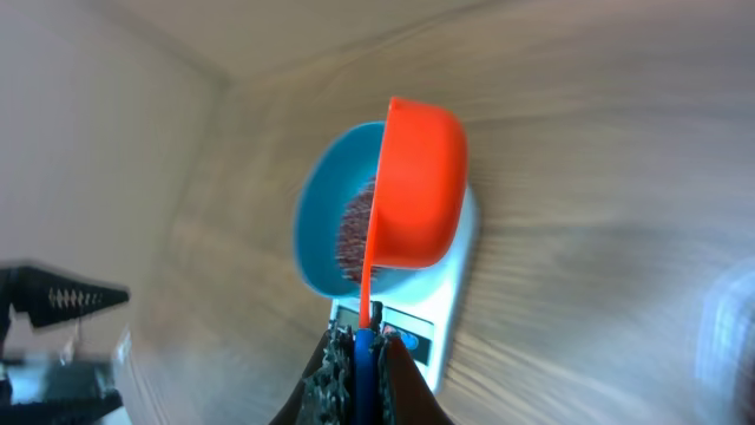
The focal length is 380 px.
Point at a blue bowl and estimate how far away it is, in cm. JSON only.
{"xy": [345, 170], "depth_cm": 41.9}
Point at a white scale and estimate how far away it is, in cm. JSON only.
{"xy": [420, 296], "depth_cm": 36.5}
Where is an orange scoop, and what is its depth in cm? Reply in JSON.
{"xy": [420, 178], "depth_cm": 13.1}
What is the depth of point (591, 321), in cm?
28.3
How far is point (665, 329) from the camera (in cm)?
25.2
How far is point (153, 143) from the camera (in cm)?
93.2
